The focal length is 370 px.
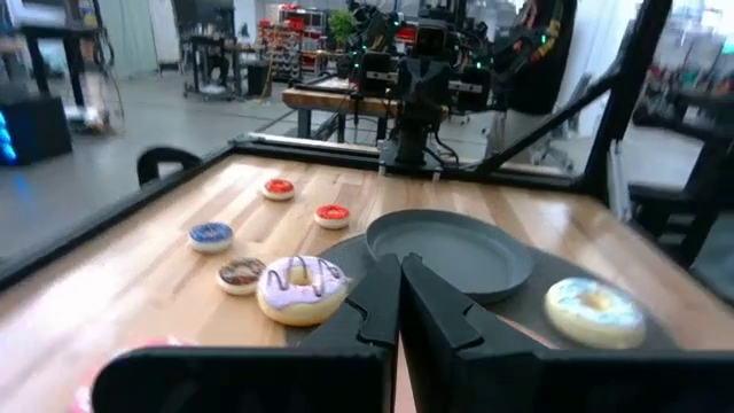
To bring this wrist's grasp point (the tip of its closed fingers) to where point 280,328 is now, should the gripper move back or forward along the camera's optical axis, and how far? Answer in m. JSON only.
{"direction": "forward", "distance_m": 0.215}

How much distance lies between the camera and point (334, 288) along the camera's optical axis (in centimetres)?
33.4

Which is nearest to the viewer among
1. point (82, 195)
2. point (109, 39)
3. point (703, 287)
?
point (703, 287)

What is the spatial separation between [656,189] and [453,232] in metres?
0.512

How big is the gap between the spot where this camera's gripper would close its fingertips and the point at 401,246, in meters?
0.361

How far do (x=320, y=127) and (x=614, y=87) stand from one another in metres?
1.527

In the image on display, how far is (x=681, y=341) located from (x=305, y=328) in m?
0.362

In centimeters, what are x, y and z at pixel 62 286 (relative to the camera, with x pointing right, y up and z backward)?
(-29.1, -7.2, -34.8)

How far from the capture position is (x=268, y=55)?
4.591 meters

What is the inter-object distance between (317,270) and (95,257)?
245 millimetres

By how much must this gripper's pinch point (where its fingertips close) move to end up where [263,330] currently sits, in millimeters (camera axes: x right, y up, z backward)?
(-103, -86, -212)

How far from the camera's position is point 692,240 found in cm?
73.3

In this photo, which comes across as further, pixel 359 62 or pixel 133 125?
pixel 133 125

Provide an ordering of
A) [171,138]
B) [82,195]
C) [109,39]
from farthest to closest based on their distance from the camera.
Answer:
[109,39] > [171,138] > [82,195]

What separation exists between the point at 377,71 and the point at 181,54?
4.897m

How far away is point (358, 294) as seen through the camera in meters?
0.077

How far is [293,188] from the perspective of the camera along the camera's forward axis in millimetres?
586

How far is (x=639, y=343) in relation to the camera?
328mm

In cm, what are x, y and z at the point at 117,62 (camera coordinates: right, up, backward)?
(-288.8, 168.8, -420.2)

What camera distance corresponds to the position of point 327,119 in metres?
2.098

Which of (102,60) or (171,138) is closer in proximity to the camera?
(171,138)

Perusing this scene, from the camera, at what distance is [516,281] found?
41.6 centimetres

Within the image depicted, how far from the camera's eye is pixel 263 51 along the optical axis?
458.5 centimetres

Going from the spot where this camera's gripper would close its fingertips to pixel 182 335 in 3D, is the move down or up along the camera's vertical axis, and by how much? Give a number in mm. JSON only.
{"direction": "down", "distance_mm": 85}

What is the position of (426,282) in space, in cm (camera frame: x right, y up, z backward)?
(1.3, -1.6, -8.3)

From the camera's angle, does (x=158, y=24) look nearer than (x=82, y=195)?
No

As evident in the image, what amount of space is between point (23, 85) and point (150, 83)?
172.0cm
